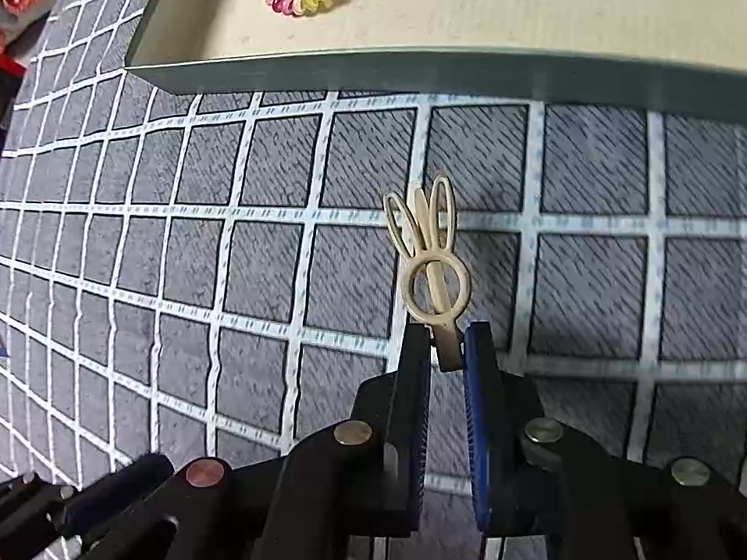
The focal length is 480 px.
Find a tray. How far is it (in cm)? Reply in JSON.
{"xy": [517, 0], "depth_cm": 16.1}
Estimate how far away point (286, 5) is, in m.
0.187
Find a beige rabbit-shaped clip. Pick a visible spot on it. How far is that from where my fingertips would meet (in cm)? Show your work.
Where the fingertips would meet: pixel (446, 351), depth ≈ 12.9 cm
Beige rabbit-shaped clip: pixel (431, 247), depth ≈ 13.2 cm
Ahead = object depth − fingertip depth = 13.2 − 12.9 = 0.3 cm
Right of the fingertips ≈ -0.4 cm
Down from the fingertips ≈ -2.9 cm
Straight-line distance = √(ahead² + right² + down²) = √(0.3² + (-0.4)² + (-2.9)²) = 2.9 cm
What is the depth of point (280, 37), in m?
0.193
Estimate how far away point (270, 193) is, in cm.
18.0
